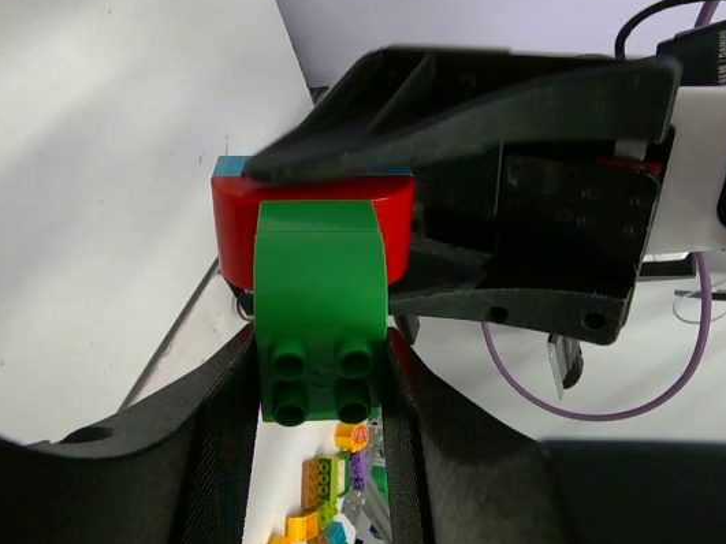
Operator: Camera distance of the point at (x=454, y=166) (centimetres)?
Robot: 20.0
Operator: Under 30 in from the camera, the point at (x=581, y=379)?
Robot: Nope
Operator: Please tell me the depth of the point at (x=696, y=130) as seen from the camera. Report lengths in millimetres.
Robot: 170
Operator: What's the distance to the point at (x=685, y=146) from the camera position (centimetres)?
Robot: 17.3
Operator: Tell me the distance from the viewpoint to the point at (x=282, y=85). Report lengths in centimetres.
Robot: 69.6
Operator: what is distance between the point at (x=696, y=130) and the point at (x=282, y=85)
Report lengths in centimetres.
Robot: 60.1
